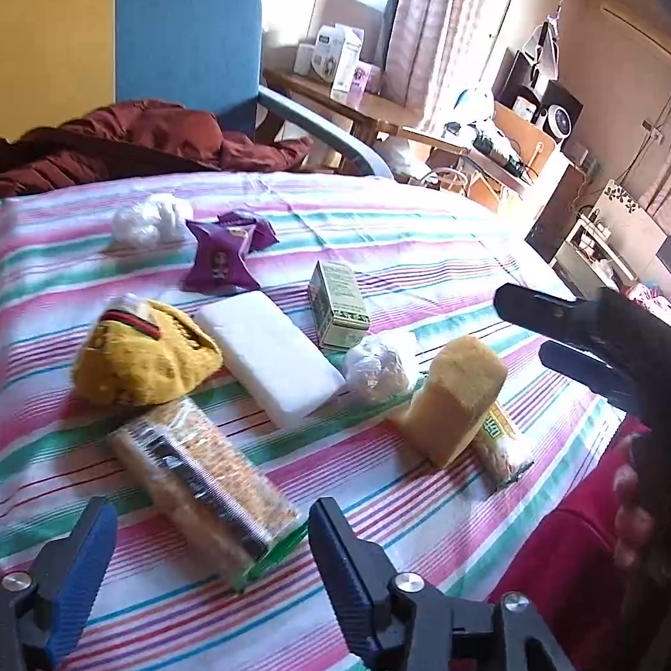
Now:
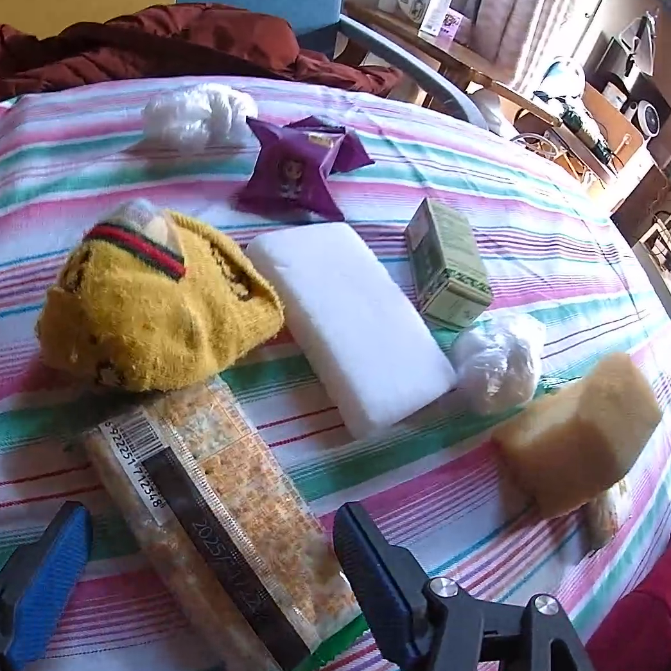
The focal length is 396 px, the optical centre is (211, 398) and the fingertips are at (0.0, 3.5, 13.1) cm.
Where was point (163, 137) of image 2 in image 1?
[128, 240]
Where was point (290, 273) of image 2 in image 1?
[224, 331]
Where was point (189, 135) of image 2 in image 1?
[146, 237]
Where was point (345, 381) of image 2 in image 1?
[268, 394]
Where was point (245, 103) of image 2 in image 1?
[183, 206]
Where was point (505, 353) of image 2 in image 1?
[378, 358]
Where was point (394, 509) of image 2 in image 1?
[314, 468]
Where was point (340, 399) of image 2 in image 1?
[266, 405]
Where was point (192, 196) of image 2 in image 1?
[154, 283]
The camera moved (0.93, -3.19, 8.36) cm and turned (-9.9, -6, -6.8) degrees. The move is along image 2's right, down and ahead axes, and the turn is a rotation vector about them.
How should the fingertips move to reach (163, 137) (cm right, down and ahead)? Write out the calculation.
Same point in image 1: (128, 240)
Lens distortion: significant, but it mostly cancels in the depth
Corrected for the turn = (128, 240) rotated by (9.9, 6, 6.8) degrees = (190, 150)
Parallax in x = 190 - 163 = 27 px
Pixels from centre = 190 - 211 = -21 px
Depth = (focal length * move right - pixels from centre * move ahead) / parallax = (396 * 0.93 - (-21) * 8.36) / 27 = (368.28 - (-175.56)) / 27 = 543.84 / 27 = 20.1 cm
Right of the camera: about -2.9 cm
Down from the camera: about -15.8 cm
From the fingertips = (right, down, depth) - fingertips = (-2.9, -15.8, 20.1) - (0.0, 3.5, 13.1) = (-2.9, -19.3, 7.0) cm
Between the fingers? no
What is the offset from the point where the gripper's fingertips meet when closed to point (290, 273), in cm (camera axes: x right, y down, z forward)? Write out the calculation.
Same point in image 1: (224, 331)
Lens distortion: too large to triangulate
Estimated depth: about 15.3 cm
Right of the camera: about 3.2 cm
Down from the camera: about -5.1 cm
From the fingertips = (right, down, depth) - fingertips = (3.2, -5.1, 15.3) - (0.0, 3.5, 13.1) = (3.2, -8.6, 2.2) cm
Between the fingers? no
